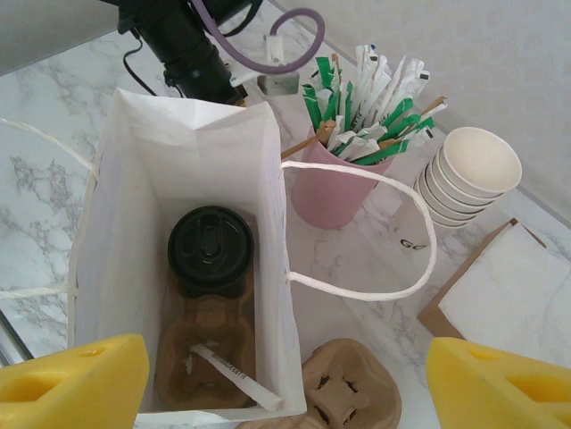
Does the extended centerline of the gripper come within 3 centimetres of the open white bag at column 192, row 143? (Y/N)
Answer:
N
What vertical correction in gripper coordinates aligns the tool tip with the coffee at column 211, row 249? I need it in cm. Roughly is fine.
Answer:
In gripper coordinates, the vertical correction needed to align with the coffee at column 211, row 249 is 11 centimetres down.
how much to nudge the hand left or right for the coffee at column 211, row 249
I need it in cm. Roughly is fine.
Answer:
For the coffee at column 211, row 249: 8 centimetres to the left.
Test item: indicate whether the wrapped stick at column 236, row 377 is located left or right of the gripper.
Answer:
I'd say left.
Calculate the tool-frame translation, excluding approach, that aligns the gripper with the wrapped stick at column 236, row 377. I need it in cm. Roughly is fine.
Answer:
To center the wrapped stick at column 236, row 377 on the tool axis, the gripper moves 4 centimetres to the left and 18 centimetres down.
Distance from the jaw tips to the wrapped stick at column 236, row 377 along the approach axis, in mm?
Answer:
136 millimetres from the fingertips.
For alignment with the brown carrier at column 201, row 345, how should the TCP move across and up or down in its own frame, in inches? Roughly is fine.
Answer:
Aligning the claw with the brown carrier at column 201, row 345 in the gripper frame takes 4 inches to the left and 10 inches down.
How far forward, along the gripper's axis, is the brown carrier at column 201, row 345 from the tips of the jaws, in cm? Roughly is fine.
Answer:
It's 24 centimetres.
